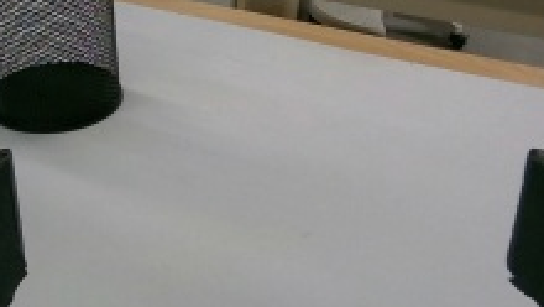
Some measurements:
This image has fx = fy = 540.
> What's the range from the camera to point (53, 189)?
25.4 cm.
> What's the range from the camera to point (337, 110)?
34.7 cm.
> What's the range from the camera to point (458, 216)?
26.7 cm.
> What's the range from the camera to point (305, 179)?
28.1 cm.
